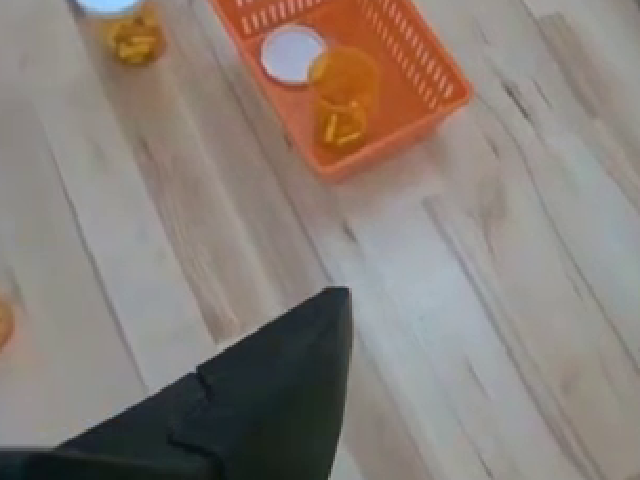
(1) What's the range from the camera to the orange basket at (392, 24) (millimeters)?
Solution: 459 mm
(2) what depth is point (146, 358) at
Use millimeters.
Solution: 424 mm
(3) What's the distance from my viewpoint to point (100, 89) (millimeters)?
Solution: 480 mm
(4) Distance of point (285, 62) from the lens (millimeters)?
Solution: 474 mm
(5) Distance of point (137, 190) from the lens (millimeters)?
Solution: 457 mm
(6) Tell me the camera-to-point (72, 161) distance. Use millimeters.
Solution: 464 mm
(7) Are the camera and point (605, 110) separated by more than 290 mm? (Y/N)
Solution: Y
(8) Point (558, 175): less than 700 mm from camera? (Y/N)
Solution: Y
